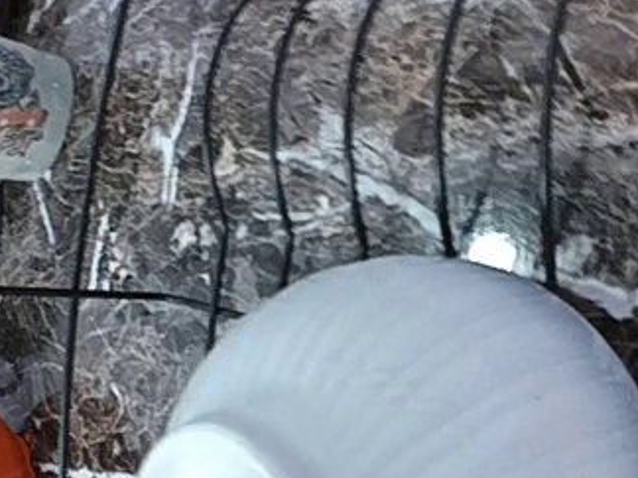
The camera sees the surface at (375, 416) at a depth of 10.1 cm.
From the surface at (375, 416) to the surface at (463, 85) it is 11.3 cm.
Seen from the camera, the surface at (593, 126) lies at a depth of 15.6 cm.
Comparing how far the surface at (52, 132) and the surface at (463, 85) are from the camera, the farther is the surface at (52, 132).
